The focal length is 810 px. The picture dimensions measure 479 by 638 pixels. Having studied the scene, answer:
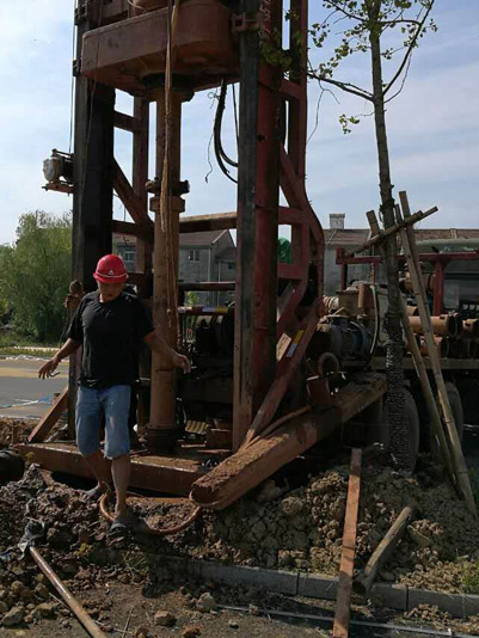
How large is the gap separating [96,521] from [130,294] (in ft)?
5.35

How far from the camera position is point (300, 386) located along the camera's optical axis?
21.8 ft

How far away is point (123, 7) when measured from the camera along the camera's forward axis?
752 cm

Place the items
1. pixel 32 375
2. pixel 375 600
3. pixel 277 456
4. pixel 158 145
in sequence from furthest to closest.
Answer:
pixel 32 375, pixel 158 145, pixel 277 456, pixel 375 600

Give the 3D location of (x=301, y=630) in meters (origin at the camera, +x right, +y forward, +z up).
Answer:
(0.34, 4.53, -1.72)

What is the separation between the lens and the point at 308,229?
23.1ft

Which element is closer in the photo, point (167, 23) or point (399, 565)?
point (399, 565)

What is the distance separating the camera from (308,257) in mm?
7072

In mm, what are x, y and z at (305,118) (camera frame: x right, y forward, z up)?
(571, 6974, 1740)

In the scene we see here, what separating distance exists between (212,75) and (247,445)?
3.37m

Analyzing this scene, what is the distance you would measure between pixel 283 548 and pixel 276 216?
262 centimetres

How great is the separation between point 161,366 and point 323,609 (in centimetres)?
269

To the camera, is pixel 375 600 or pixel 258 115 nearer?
pixel 375 600

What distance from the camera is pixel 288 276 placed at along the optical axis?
671cm

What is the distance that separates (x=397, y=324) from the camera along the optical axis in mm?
6723

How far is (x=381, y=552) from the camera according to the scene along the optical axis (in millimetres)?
5076

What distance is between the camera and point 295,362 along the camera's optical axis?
647 cm

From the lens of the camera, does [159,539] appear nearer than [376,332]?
Yes

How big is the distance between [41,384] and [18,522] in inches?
567

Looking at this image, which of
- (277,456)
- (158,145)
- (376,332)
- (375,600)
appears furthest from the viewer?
(376,332)

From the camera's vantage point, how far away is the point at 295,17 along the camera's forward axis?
6.85m

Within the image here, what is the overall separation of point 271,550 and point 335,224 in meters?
61.8

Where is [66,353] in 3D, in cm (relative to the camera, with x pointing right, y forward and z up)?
(-133, 617, -26)
